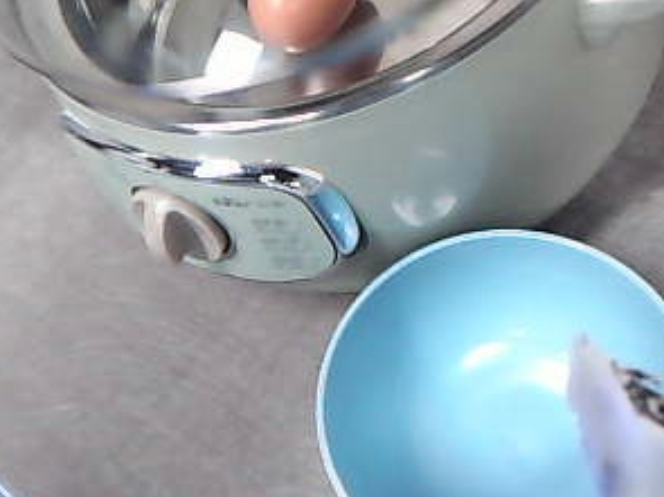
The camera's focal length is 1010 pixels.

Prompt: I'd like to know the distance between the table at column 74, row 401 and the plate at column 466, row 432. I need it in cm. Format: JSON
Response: {"result_cm": 17.1}

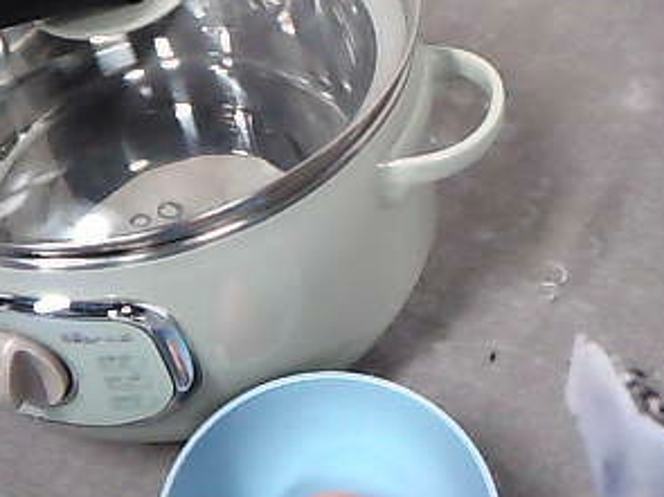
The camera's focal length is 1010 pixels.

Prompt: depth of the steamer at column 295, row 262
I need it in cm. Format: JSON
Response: {"result_cm": 36.9}

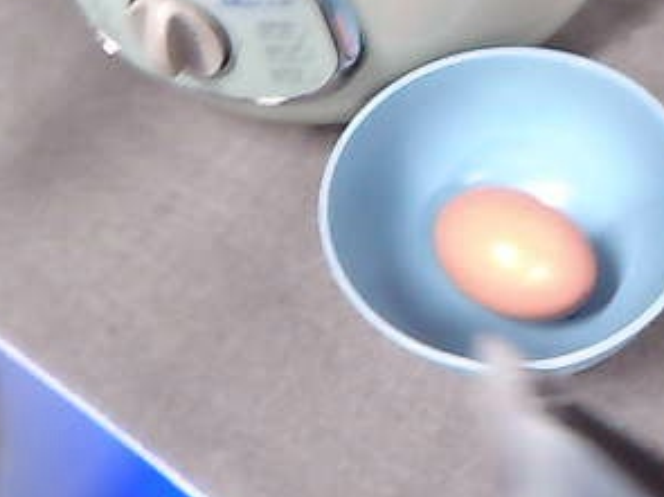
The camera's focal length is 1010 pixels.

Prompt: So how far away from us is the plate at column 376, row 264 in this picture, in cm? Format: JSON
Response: {"result_cm": 36.4}

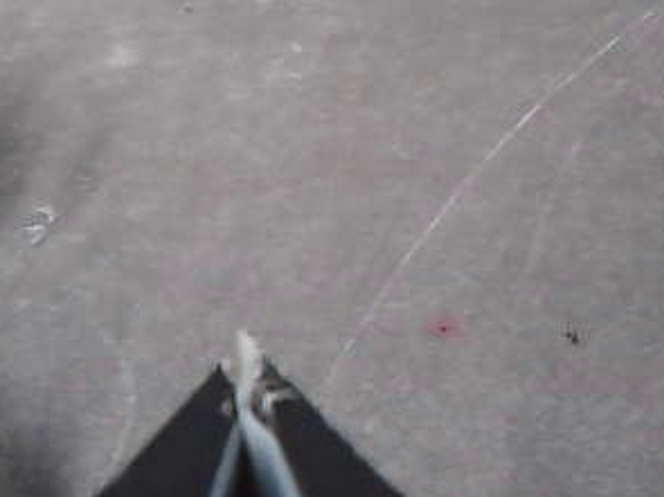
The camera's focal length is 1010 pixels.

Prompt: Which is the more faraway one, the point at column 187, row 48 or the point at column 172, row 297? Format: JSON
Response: {"result": "point at column 187, row 48"}

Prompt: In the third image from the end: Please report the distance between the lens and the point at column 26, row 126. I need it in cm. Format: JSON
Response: {"result_cm": 48.7}

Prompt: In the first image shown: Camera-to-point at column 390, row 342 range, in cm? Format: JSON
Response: {"result_cm": 37.5}

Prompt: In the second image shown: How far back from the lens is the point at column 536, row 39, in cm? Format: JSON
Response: {"result_cm": 60.2}

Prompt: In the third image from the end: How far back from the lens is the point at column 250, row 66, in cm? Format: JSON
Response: {"result_cm": 51.0}

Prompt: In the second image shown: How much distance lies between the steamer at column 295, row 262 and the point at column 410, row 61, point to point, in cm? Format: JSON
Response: {"result_cm": 9.0}

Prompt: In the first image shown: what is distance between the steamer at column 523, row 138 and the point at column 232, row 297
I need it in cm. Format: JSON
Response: {"result_cm": 15.7}

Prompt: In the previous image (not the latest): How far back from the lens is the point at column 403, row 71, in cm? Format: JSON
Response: {"result_cm": 37.0}

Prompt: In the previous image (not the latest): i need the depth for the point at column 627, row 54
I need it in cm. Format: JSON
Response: {"result_cm": 41.9}

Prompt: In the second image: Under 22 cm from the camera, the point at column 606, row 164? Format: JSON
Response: {"result": false}

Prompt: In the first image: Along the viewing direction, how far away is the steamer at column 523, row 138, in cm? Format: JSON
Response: {"result_cm": 34.3}

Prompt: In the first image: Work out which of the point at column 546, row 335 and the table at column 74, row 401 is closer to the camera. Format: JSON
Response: {"result": "point at column 546, row 335"}

